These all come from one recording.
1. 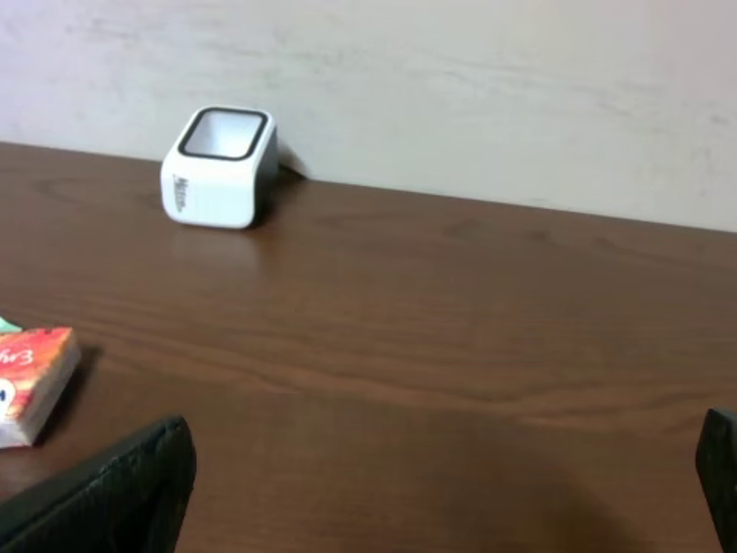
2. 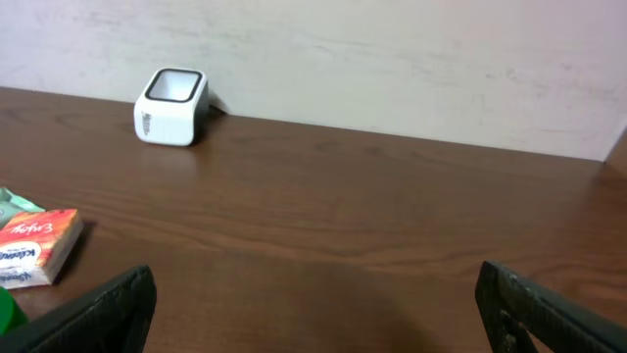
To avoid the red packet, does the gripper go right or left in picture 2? right
